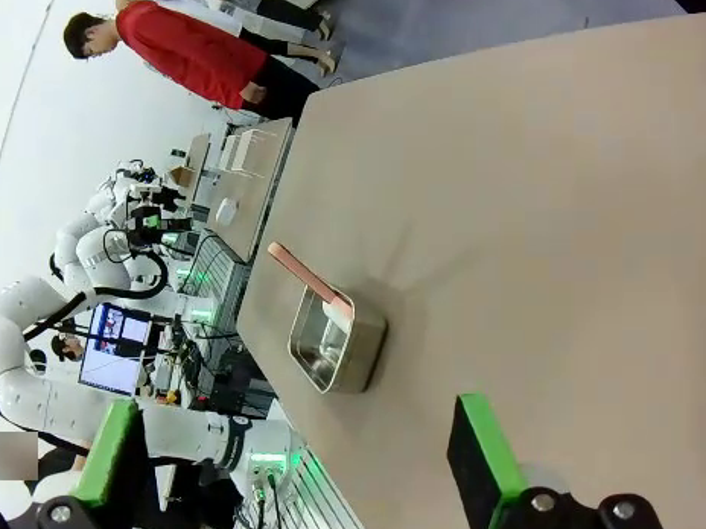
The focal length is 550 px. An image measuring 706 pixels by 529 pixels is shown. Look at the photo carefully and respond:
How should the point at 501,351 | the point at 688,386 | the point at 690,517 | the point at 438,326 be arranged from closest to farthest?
the point at 690,517 → the point at 688,386 → the point at 501,351 → the point at 438,326

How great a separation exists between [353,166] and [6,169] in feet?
15.063

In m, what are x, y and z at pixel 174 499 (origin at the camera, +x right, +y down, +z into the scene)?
(-0.778, 1.046, 2.200)

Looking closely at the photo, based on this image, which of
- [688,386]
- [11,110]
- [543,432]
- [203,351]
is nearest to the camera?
[688,386]

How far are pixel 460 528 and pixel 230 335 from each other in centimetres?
183.1

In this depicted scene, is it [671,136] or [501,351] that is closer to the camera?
[671,136]

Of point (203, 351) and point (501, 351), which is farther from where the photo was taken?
point (203, 351)

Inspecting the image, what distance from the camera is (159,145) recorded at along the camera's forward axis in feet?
16.143

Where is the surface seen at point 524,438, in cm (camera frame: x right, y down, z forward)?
(15.1, 15.1, 45.0)

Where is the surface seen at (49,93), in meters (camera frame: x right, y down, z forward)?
(-2.722, -1.565, 4.292)

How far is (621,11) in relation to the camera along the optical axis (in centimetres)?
157.8

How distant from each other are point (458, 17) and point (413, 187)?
2254 millimetres

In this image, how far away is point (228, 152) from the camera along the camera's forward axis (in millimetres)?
2612

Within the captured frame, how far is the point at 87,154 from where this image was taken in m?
4.599

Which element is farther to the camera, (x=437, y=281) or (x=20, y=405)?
(x=20, y=405)

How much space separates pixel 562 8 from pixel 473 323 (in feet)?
5.973

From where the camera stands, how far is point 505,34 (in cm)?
219.7

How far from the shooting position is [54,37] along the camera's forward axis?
4.196 m

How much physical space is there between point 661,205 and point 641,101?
0.102m

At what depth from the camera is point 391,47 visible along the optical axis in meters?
3.302

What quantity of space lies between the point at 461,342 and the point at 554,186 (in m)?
0.184

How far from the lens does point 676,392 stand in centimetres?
33.5

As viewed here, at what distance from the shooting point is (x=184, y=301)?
2206 mm
